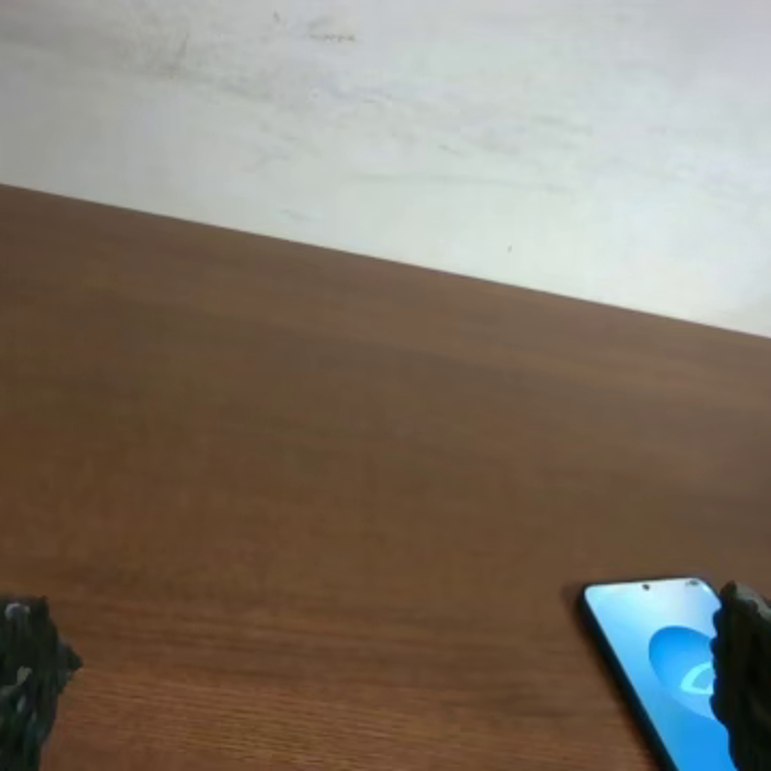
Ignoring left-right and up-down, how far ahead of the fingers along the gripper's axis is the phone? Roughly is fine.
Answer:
7 inches.
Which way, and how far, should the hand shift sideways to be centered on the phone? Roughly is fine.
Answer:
Right by 5 inches.
